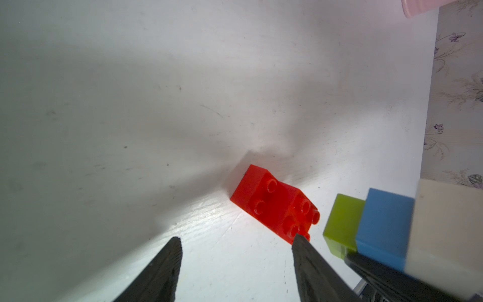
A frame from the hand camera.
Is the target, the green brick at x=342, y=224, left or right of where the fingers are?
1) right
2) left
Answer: 1
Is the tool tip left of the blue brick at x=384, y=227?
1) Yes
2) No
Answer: 1
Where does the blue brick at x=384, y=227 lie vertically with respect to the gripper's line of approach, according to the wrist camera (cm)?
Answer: 0.7 cm up.
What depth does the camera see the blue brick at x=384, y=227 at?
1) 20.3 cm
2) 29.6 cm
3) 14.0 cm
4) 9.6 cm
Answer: 4
